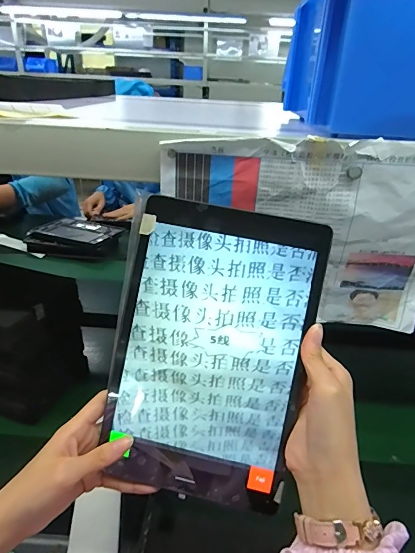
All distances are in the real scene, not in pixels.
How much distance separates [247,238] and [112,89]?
31.57 inches

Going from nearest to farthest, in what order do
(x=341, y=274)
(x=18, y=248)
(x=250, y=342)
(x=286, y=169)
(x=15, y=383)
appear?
(x=250, y=342) < (x=286, y=169) < (x=341, y=274) < (x=15, y=383) < (x=18, y=248)

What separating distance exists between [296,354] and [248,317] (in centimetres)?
5.3

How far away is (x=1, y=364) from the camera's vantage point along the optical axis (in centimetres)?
55.8

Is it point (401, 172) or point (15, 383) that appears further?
point (15, 383)

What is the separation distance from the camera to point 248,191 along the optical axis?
0.386 m

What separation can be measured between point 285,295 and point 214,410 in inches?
4.76

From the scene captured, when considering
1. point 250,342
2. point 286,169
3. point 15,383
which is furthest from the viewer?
point 15,383

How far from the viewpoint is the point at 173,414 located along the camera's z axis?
34.0 centimetres

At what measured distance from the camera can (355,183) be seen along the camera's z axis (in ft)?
1.228

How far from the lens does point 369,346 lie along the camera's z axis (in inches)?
35.07

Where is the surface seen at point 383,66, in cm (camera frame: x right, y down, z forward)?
(16.7, -19.9, 35.5)

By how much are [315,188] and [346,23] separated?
0.468 feet

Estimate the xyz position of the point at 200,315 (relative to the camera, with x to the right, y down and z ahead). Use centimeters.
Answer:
(-0.7, 3.6, 34.1)

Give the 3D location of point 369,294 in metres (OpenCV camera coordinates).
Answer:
(0.191, 0.021, 0.441)

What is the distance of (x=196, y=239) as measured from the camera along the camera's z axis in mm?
344

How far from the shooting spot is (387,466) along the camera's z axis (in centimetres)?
58.9

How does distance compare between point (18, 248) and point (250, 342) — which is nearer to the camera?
point (250, 342)

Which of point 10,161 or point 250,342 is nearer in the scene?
point 250,342

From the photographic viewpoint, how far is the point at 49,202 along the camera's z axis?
62.58 inches

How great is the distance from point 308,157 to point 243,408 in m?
0.244

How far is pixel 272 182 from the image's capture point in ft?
1.249

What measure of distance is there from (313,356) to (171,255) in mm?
153
